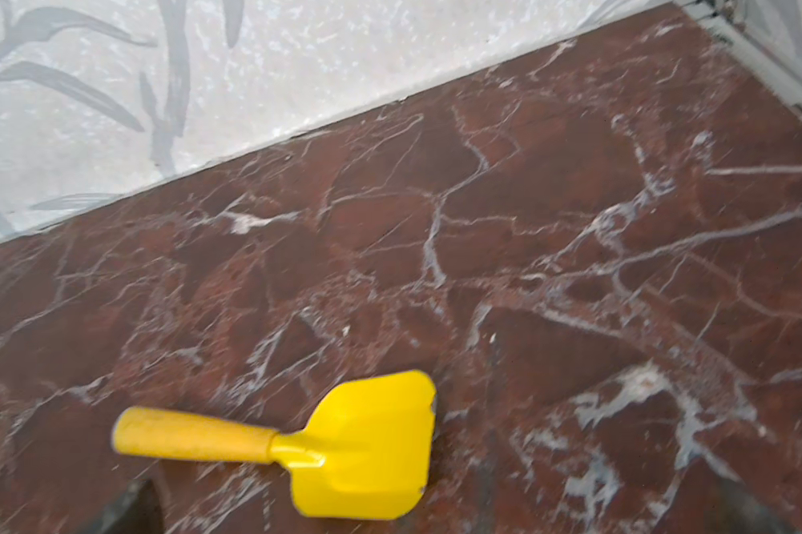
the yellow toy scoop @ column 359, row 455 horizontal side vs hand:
left
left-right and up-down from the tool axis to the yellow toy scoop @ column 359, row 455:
left 35 millimetres, down 166 millimetres
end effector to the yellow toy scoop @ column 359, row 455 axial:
144 millimetres
